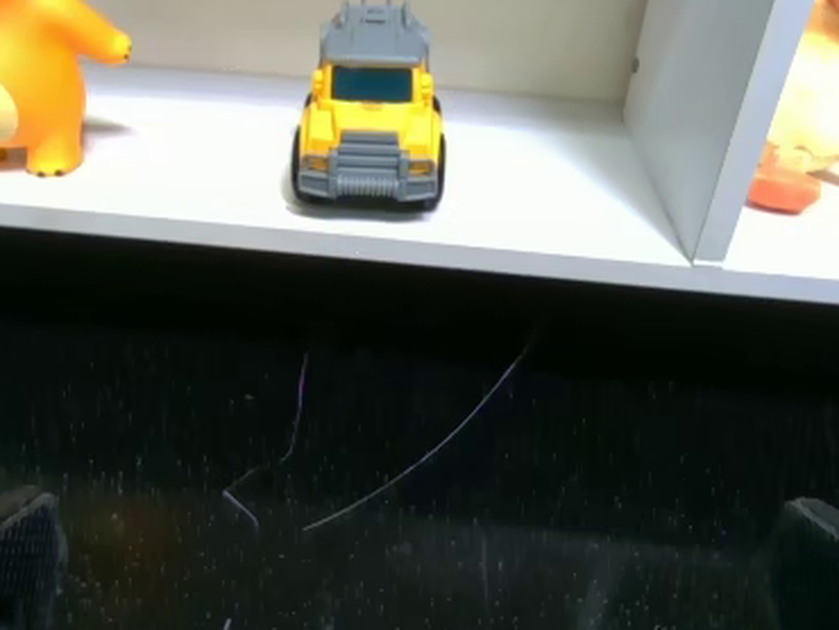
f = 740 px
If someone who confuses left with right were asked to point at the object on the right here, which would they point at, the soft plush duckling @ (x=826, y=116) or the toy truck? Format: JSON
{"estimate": "the toy truck"}
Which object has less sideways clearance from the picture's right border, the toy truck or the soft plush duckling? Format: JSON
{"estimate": "the soft plush duckling"}
